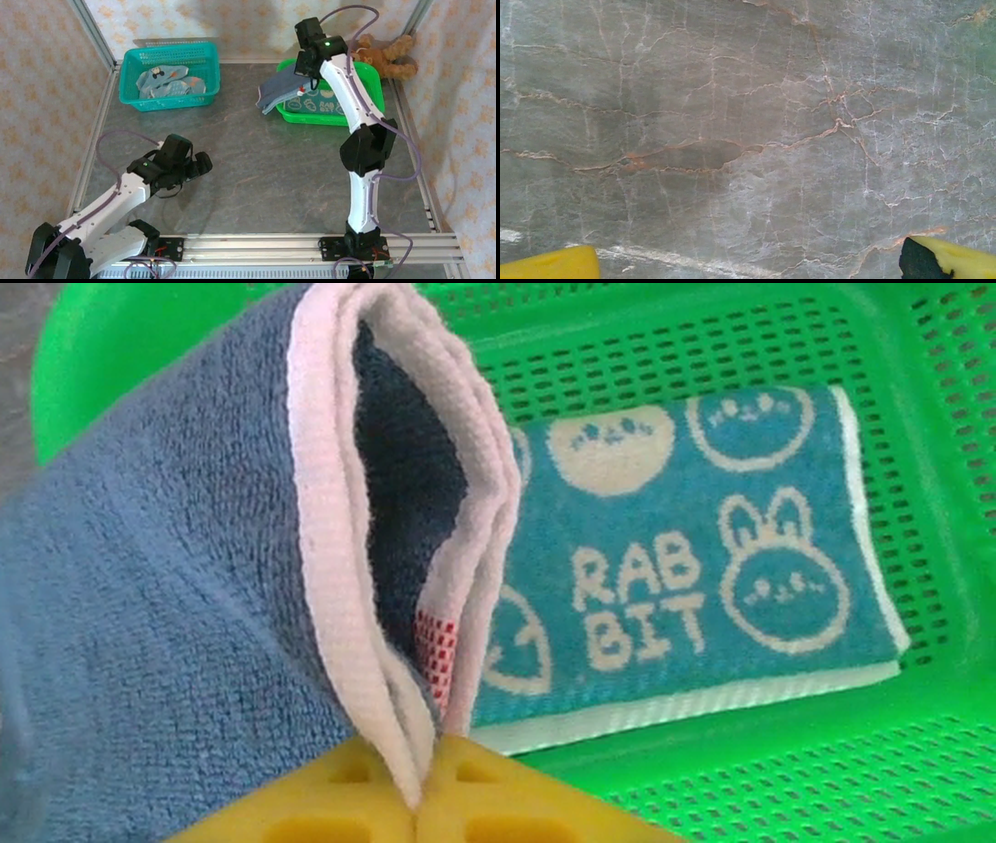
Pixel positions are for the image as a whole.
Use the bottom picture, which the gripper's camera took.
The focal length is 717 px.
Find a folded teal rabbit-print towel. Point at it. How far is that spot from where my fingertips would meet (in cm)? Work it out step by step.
Where the fingertips would meet: at (421, 773), depth ≈ 9.3 cm
Folded teal rabbit-print towel: at (686, 556), depth ≈ 29.1 cm
Forward = object depth − fingertip depth = 29.1 − 9.3 = 19.8 cm
Right of the fingertips ≈ 10.9 cm
Down from the fingertips ≈ -1.4 cm
Distance = √(forward² + right² + down²) = √(19.8² + 10.9² + (-1.4)²) = 22.6 cm
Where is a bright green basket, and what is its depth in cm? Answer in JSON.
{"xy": [119, 291], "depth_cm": 23.7}
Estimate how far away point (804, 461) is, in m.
0.289
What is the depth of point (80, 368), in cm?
23.3
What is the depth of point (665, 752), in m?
0.294
